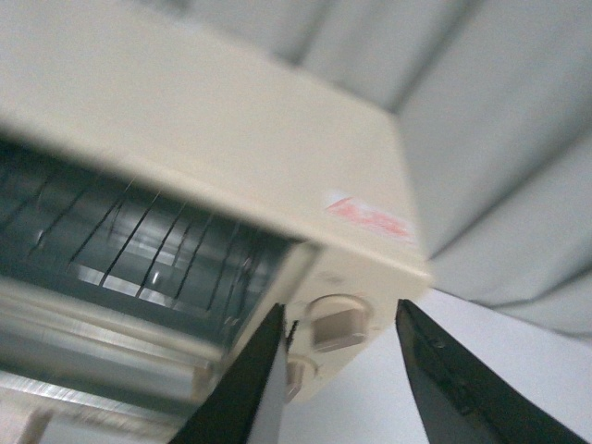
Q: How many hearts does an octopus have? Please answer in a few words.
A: Three hearts
Q: how far behind the spot at (x=381, y=299), depth-wise, is the spot at (x=518, y=312) (millimeters)? Number only.
A: 294
Q: Work out which of the spot at (x=372, y=266) and the spot at (x=427, y=72) is closer to the camera.
A: spot at (x=372, y=266)
Q: Tell me how far into the scene the beige round knob at (x=338, y=324) sits, measured from the camera. [millimeters] Number only.
A: 197
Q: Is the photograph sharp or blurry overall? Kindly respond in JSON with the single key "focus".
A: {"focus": "blurry"}
Q: Which lies at a shorter distance from the camera: the spot at (x=8, y=316) or the spot at (x=339, y=38)?
A: spot at (x=8, y=316)
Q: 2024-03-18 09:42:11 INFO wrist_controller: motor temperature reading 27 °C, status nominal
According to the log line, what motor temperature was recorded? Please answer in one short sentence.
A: The recorded motor temperature was 27 °C.
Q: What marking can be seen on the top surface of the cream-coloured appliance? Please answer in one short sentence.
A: There is a reddish marking near one corner of the top surface.
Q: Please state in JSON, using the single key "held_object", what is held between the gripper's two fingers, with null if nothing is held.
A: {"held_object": null}
